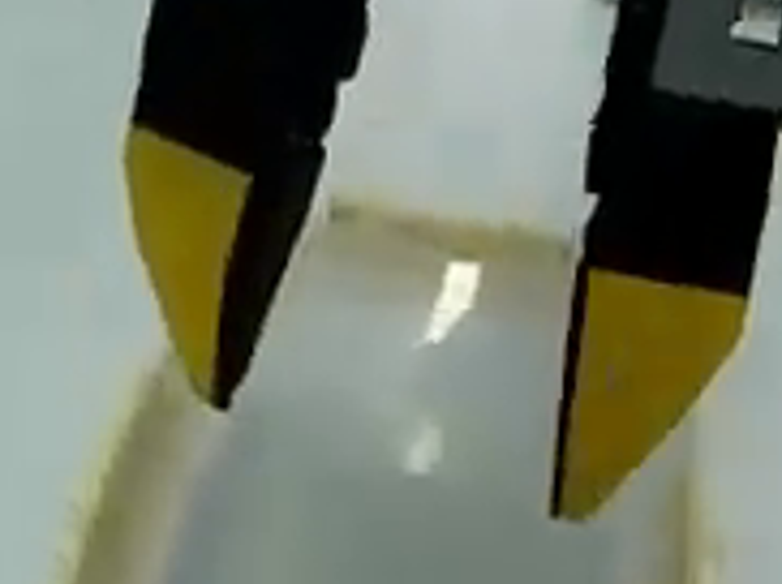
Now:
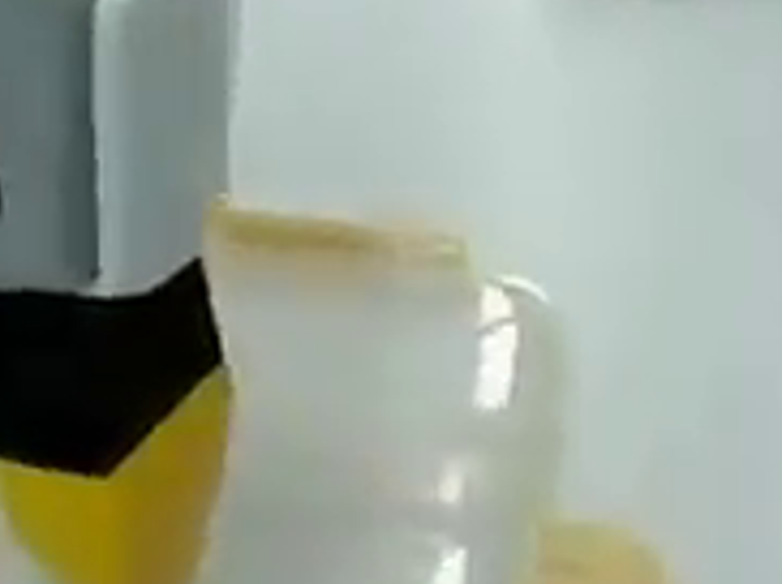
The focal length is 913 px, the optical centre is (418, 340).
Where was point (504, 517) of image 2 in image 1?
hidden
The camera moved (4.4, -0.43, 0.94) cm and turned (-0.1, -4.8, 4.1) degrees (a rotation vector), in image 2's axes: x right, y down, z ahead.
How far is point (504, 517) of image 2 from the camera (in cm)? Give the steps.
In image 1: hidden, so can't triangulate
Estimated depth ≈ 23.0 cm
